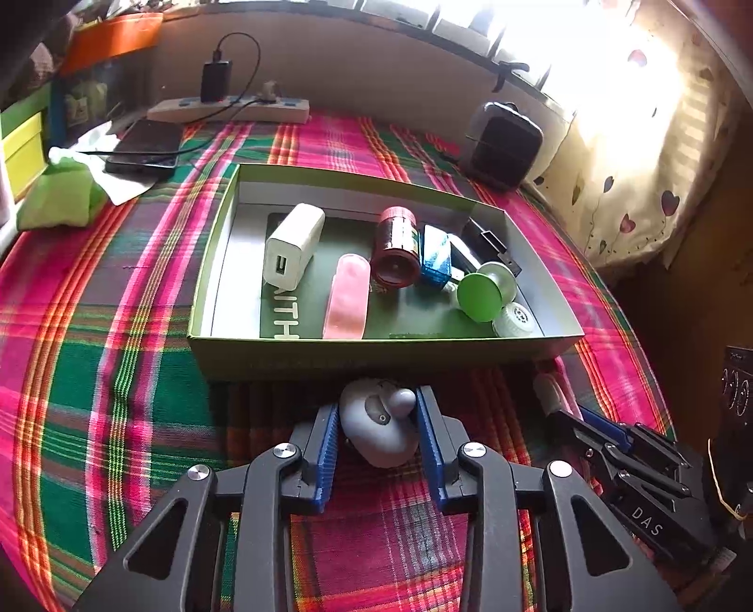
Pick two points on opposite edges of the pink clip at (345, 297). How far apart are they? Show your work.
True size ≈ 1.8 cm
Edge pixels: (329, 295), (367, 300)
Size in the image = √((367 − 329)² + (300 − 295)²) = 38 px
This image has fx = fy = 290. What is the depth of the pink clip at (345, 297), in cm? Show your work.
Distance = focal length × true size / size in the image = 290 × 1.8 / 38 = 13.7 cm
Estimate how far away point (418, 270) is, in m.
0.170
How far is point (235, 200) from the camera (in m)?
0.173
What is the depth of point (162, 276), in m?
0.136
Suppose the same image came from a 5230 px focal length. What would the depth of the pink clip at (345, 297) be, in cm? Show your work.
Distance = focal length × true size / size in the image = 5230 × 1.8 / 38 = 247.7 cm
